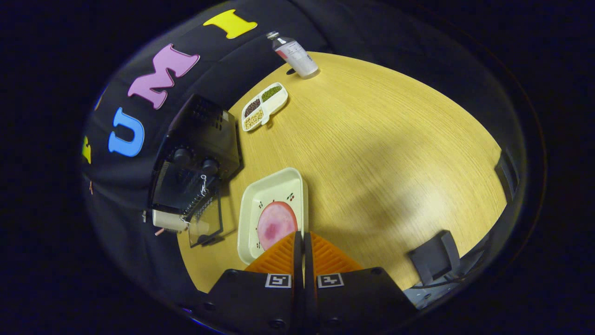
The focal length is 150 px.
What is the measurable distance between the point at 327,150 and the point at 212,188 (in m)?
0.29

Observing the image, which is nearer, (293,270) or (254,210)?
(293,270)

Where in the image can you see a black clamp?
(434, 256)

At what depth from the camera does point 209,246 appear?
1.155ft

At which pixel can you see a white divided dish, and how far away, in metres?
[264, 107], 0.356 metres

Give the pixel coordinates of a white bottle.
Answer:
(294, 53)

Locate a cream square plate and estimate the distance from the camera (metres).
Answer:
(272, 191), 0.236 metres

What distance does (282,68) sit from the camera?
1.406ft

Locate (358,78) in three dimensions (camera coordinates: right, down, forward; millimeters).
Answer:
(115, -224, 238)

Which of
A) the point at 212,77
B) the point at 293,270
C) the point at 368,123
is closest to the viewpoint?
the point at 293,270

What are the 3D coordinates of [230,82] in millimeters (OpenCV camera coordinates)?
(-334, -487, 530)

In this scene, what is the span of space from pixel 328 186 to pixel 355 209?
0.180ft

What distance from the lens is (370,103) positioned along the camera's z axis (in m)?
0.21

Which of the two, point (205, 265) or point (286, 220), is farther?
point (205, 265)

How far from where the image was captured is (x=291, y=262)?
90 millimetres

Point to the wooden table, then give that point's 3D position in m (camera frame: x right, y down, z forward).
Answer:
(381, 154), at (0.109, -0.030, 0.187)

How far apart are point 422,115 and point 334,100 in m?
0.16

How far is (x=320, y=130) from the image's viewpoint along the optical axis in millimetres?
252

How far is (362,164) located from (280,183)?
0.404ft

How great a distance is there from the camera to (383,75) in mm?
208

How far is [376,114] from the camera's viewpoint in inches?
7.96

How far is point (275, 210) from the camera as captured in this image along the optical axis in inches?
8.25

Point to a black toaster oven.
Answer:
(197, 154)
